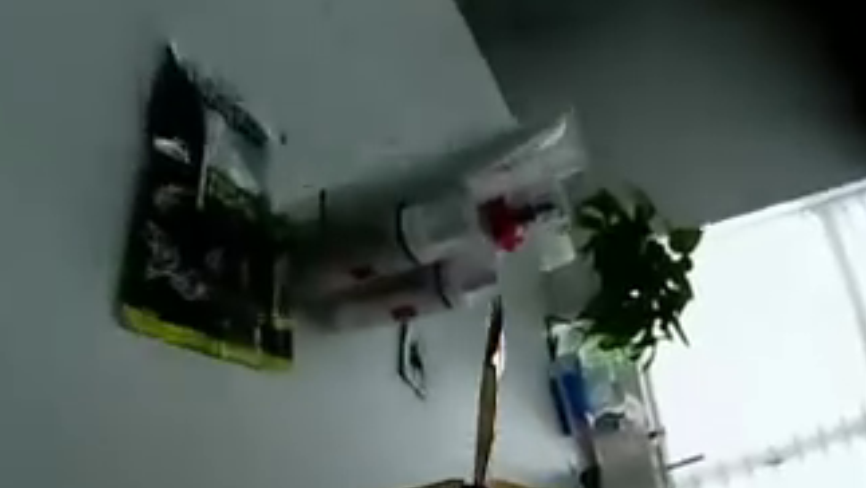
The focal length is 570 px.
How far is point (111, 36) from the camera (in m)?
0.21
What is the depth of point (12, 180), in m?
0.15
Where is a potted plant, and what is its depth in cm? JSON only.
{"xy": [642, 261], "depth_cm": 117.3}
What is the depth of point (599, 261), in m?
1.18
